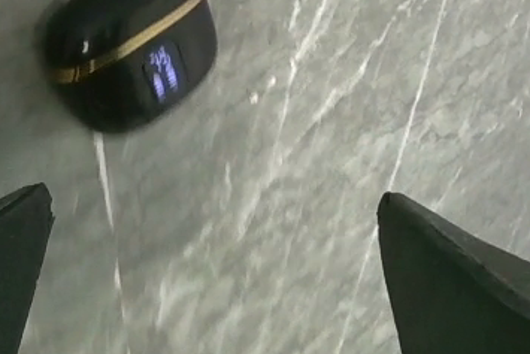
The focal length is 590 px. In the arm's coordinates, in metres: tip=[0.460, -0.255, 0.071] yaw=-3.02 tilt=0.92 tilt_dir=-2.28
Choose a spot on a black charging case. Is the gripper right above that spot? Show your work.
Black charging case: pixel (129, 45)
Going straight down, the gripper lands at: (96, 147)
Error right in the image ≈ -0.003 m
Error up in the image ≈ 0.037 m
Image right, in the arm's axes = (cos(yaw), sin(yaw)) = (cos(-3.02), sin(-3.02)) = (-0.993, -0.121)
Image up, in the arm's axes = (-sin(yaw), cos(yaw)) = (0.121, -0.993)
Move = error right * image right + error up * image up = -0.003 * (-0.993, -0.121) + 0.037 * (0.121, -0.993) = (0.007, -0.036) m
New position = tip + move = (0.460, -0.255) + (0.007, -0.036) = (0.467, -0.291) m
Distance to move = sqrt(0.007^2 + (-0.036)^2) = 0.037 m
Lined up (within 0.02 m)? 0.037 >= 0.02, so no
